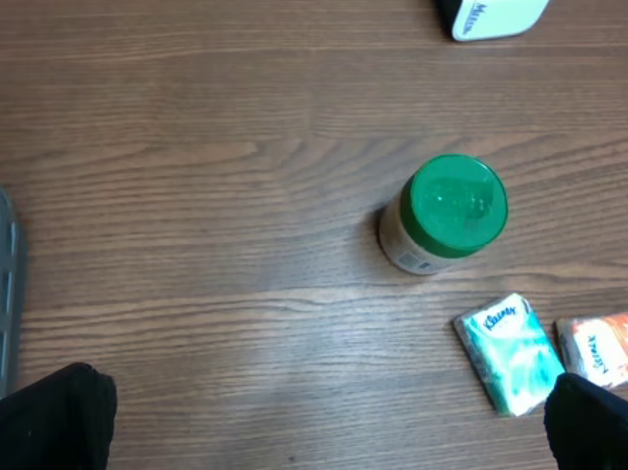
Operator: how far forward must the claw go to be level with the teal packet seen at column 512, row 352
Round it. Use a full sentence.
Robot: For the fingertips to be even with the teal packet seen at column 512, row 352, the arm must advance 0.18 meters.
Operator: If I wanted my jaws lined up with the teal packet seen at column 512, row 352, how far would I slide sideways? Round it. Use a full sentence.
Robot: In the left-right direction, the teal packet seen at column 512, row 352 is displaced from the claw by 0.13 meters right.
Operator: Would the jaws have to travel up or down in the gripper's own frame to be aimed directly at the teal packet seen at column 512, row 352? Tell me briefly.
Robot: You'd move down.
